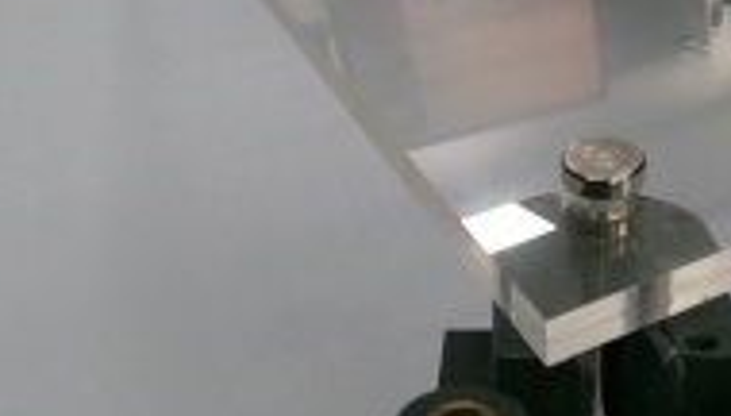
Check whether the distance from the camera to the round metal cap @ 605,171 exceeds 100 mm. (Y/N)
N
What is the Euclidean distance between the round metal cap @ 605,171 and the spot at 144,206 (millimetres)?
The distance is about 117 mm.
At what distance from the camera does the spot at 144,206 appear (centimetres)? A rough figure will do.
Looks like 17 cm.
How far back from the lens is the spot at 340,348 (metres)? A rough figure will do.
Around 0.14 m.
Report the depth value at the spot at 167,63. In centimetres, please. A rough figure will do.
That's 20 cm.
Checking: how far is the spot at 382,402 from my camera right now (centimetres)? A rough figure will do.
That's 14 cm.
